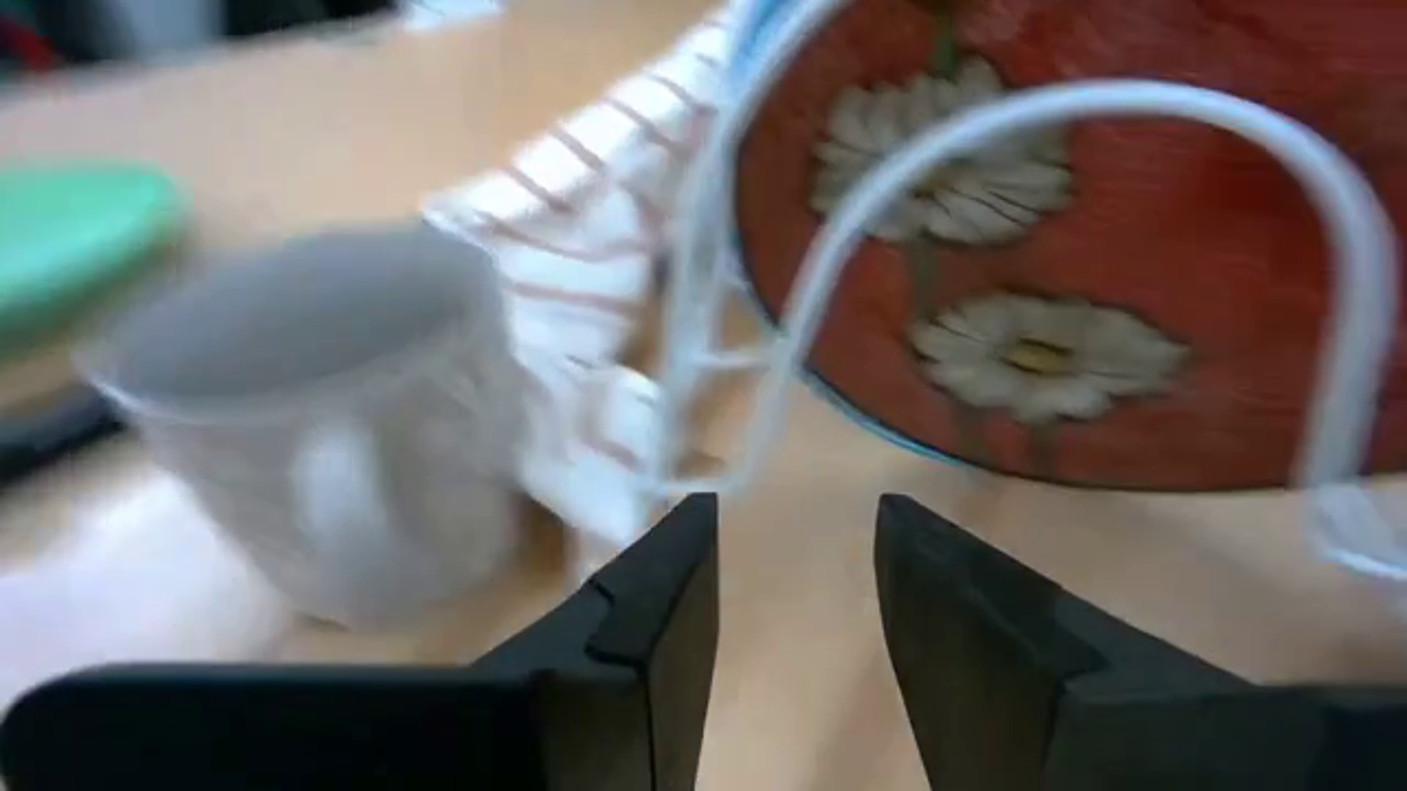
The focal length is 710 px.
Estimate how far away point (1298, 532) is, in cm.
24.1
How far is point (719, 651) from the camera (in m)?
0.20
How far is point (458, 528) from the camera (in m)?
0.20
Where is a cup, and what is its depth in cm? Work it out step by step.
Position in the image: (304, 376)
Endpoints: (260, 254), (415, 609)
Apparent size = √((415 - 260)² + (609 - 254)²) = 387 px
True size ≈ 12.5 cm
Depth = focal length · true size / apparent size = 710 · 12.5 / 387 = 22.9 cm
